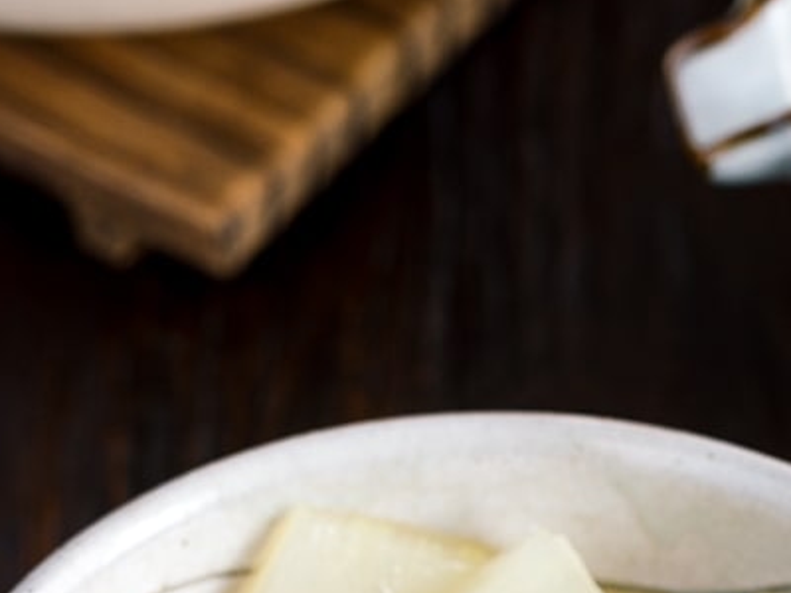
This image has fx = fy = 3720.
Input: The spot at pixel 406,103 is it farther from camera than the pitcher spout located at 734,89?
Output: Yep
Input: If you measured straight from the spot at pixel 471,141 to the pitcher spout located at 734,89 with a ruler, what would you get? Tell me briefly.
Output: 99 millimeters or so.
Input: If I'm looking through this camera, how far away is the spot at pixel 766,265? Tell me briefly.
Output: 624 millimeters.
